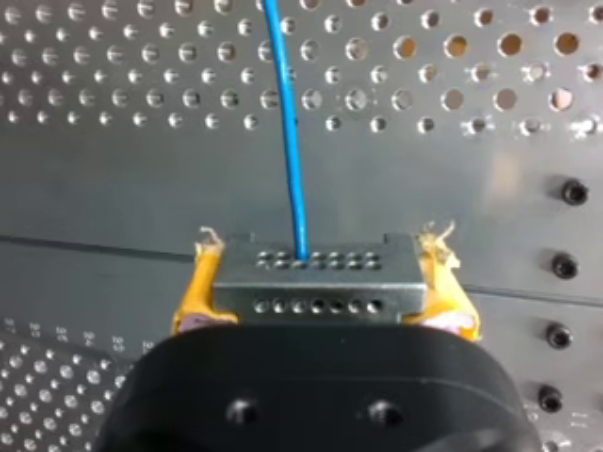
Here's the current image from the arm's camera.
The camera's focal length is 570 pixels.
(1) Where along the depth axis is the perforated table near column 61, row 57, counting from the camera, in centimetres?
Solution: 29.4
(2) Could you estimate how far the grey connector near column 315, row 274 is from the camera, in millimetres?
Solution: 113
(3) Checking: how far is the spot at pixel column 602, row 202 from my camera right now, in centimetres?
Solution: 21.6
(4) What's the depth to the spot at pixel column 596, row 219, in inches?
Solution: 8.6
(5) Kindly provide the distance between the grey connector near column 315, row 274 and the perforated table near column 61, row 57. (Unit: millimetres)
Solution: 239
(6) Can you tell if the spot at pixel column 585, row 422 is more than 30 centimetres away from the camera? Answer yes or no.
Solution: No.
